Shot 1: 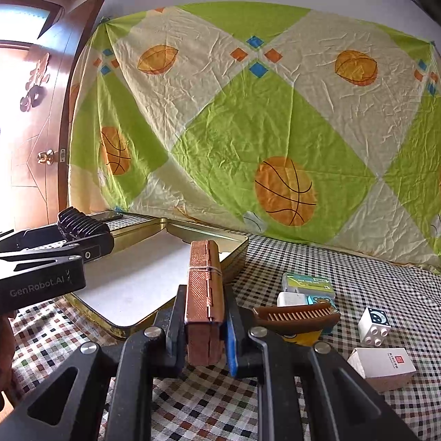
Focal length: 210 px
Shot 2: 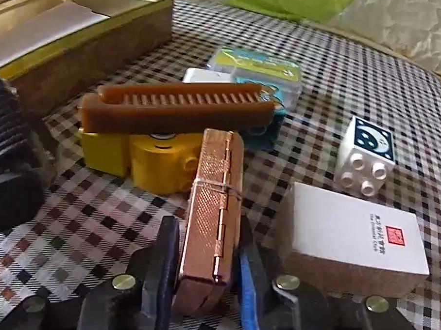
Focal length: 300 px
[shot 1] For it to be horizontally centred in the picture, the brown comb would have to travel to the left.
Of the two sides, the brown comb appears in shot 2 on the left.
